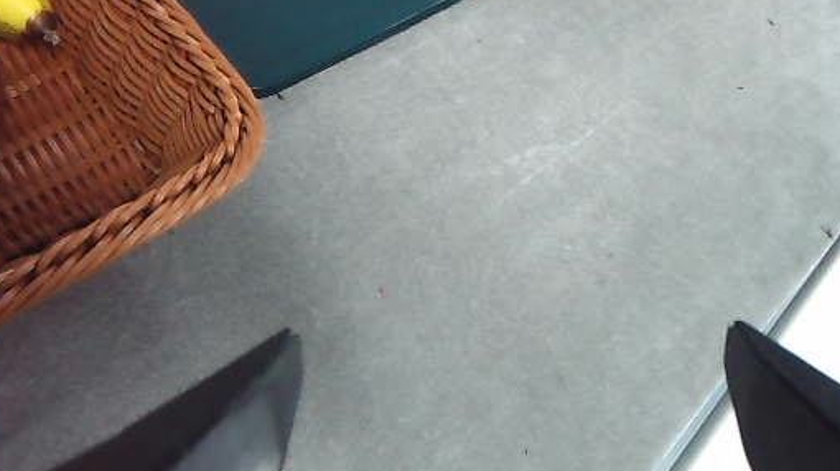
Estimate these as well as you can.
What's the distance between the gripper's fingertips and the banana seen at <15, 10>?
0.279 m
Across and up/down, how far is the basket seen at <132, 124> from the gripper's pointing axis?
0.166 m to the left; 0.025 m down
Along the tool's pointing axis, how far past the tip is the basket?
0.205 m
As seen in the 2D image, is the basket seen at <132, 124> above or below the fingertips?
above
